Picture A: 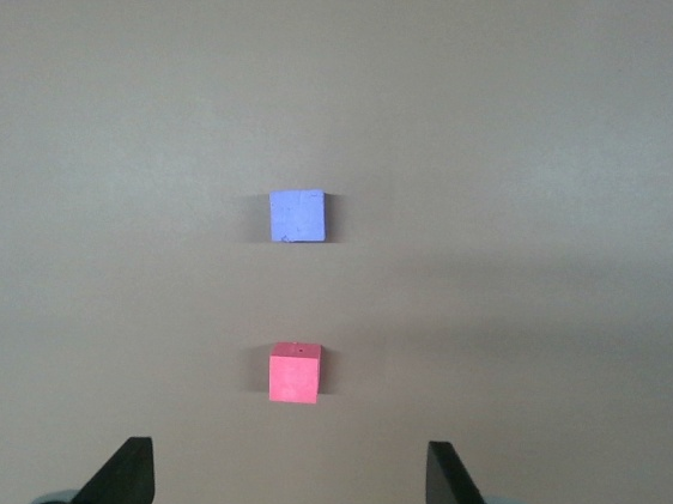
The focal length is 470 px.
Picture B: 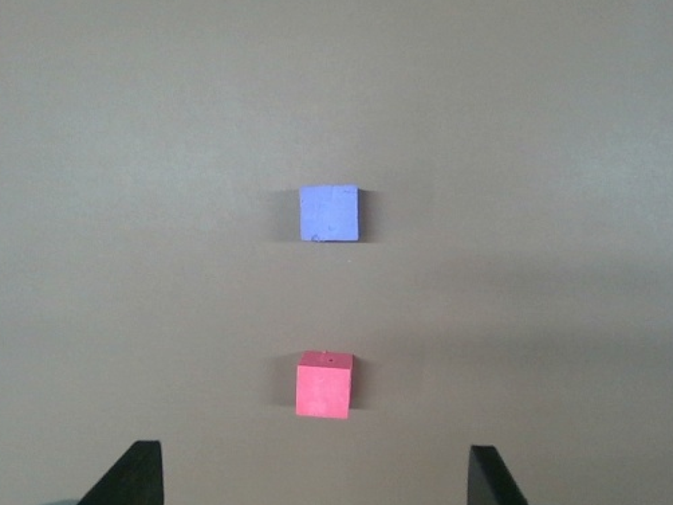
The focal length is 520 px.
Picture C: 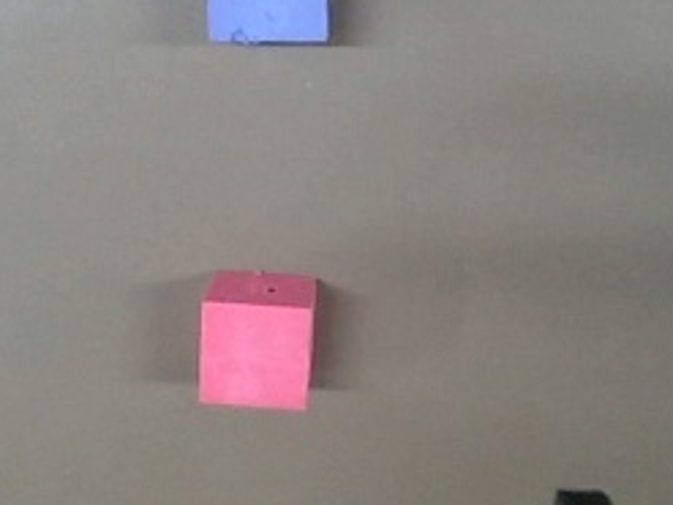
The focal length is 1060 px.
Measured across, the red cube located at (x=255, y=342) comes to 0.063 meters.
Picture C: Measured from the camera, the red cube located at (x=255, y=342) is 0.578 meters away.
